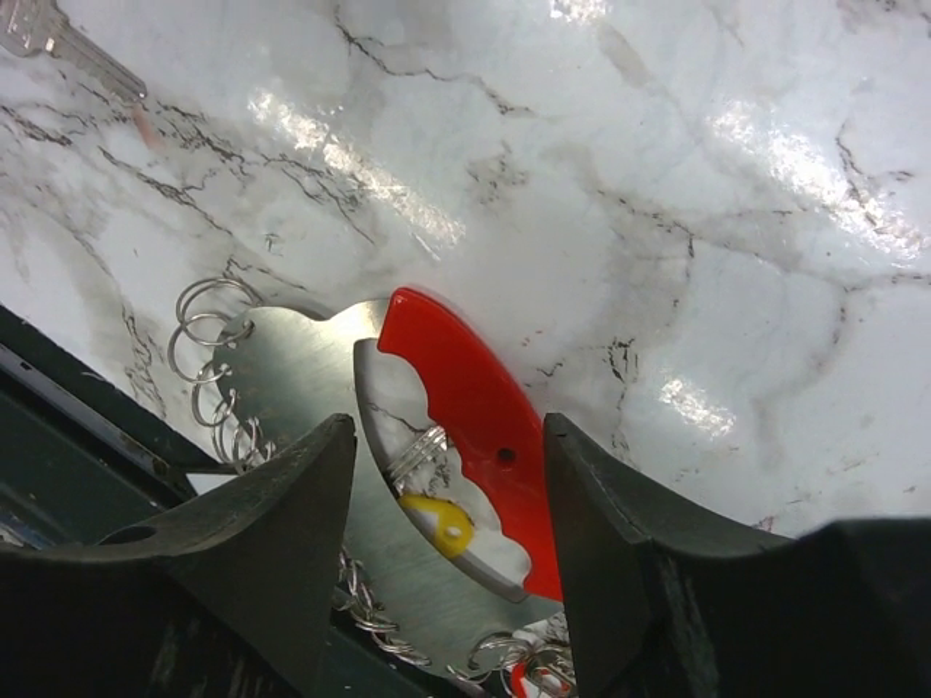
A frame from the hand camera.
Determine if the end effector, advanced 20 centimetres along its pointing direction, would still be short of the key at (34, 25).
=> No.
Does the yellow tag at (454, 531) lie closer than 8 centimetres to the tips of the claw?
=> Yes.
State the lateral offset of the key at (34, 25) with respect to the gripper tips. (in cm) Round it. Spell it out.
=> Left: twelve centimetres.
